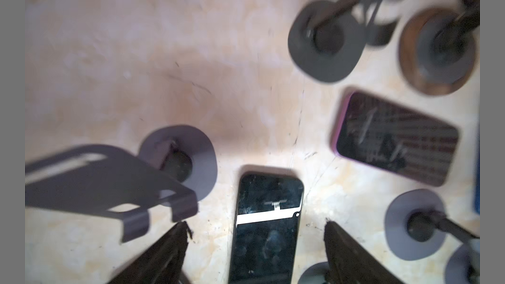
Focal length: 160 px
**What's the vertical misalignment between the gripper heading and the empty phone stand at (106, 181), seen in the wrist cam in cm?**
3.5 cm up

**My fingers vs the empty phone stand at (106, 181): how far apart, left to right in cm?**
7.3 cm left

